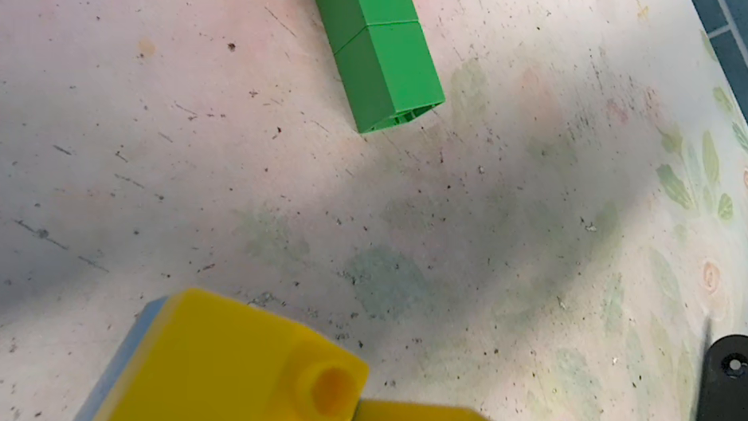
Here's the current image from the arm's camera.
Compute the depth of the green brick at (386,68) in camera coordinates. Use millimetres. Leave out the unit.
240

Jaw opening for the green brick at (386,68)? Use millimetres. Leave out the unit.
43

